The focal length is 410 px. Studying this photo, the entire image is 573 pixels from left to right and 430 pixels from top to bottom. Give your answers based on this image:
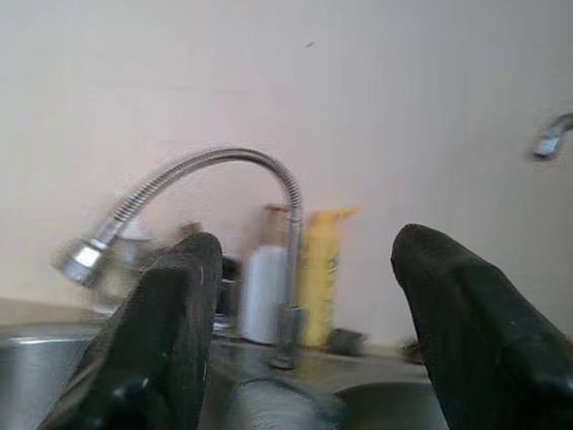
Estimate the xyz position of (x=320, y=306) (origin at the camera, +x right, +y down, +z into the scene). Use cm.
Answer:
(4.6, 12.5, 56.5)

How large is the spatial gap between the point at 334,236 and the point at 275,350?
0.585 feet

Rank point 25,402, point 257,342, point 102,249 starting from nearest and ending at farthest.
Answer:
point 102,249, point 25,402, point 257,342

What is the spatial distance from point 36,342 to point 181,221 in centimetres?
24.1

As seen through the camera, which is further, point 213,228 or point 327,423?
point 213,228

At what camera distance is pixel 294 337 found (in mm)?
492

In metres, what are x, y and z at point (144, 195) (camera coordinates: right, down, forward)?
(-0.142, -0.020, 0.406)

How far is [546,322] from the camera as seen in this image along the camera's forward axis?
6.2cm

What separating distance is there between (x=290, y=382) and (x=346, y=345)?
148mm

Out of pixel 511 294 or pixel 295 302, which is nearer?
pixel 511 294

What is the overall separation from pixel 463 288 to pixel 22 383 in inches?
20.18

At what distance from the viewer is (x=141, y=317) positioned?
6.1 centimetres

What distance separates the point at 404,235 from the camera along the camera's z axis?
0.10 meters

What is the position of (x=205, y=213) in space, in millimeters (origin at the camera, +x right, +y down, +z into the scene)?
(-122, -3, 609)

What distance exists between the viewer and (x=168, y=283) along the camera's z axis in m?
0.07

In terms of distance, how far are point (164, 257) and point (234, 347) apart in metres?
0.48

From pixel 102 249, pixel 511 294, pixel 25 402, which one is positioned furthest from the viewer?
pixel 25 402

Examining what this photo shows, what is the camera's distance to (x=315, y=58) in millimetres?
627

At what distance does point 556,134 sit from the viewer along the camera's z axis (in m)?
0.46

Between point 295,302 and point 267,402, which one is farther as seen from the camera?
point 295,302

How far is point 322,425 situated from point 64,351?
29.6 centimetres

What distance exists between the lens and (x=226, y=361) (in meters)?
0.48

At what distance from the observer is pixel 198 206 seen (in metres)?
0.61
